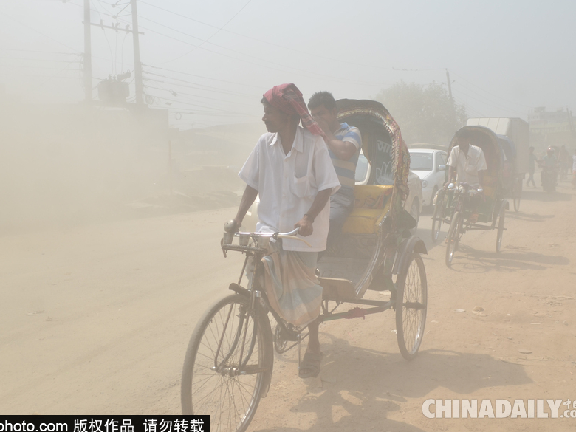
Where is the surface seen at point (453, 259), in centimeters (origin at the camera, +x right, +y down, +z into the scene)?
(287, 75, 879)

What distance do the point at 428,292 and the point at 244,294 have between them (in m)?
4.20

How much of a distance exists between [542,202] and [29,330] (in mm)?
18398

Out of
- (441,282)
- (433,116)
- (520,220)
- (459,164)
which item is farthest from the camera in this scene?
(433,116)

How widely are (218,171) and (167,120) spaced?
1579cm

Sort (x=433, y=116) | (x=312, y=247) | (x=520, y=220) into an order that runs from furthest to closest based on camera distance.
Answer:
(x=433, y=116) → (x=520, y=220) → (x=312, y=247)

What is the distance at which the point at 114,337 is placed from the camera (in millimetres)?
4863

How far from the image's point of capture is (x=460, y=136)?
383 inches

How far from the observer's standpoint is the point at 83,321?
527 cm

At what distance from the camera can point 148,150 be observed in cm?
2687

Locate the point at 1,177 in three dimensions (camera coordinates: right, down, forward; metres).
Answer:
(-8.54, -1.15, 15.33)

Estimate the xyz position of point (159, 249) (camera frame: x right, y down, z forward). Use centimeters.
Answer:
(-229, 61, 912)

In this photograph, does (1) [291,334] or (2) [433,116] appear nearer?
(1) [291,334]

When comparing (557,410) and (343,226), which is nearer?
(557,410)

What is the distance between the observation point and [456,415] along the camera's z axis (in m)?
3.47

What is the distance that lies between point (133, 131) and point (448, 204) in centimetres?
2368

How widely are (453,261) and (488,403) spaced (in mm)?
5246

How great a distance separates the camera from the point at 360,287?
414cm

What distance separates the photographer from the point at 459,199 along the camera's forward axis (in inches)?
347

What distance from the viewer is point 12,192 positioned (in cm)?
1470

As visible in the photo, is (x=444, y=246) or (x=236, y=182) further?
(x=236, y=182)

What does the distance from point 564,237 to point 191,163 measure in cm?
2851

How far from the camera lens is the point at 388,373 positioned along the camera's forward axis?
4186 millimetres
